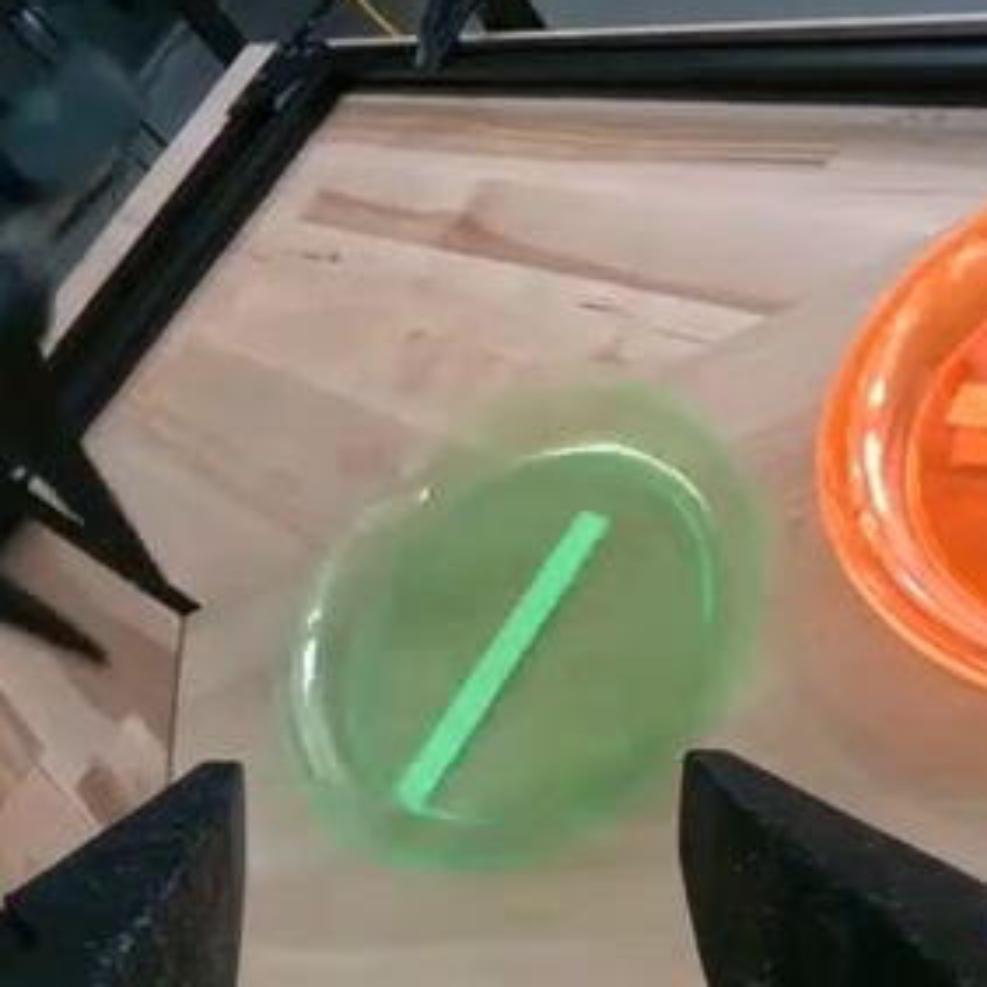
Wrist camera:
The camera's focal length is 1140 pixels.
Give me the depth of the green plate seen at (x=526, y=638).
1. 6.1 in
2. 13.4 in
2
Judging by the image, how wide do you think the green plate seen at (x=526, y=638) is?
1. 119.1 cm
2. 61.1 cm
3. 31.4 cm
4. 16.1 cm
4
